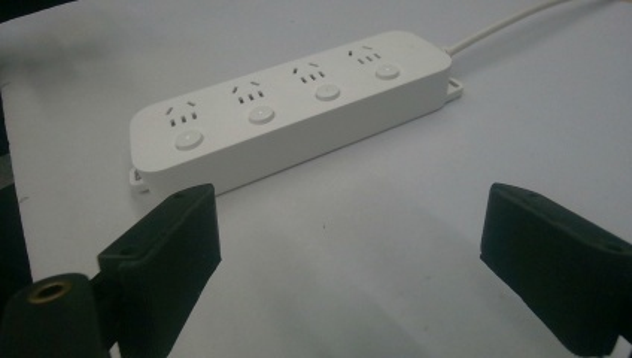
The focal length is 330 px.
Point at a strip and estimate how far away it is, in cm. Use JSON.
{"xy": [289, 105], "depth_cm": 19.2}
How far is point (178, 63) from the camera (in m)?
0.32
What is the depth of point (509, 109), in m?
0.22
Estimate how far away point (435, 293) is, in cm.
14.1
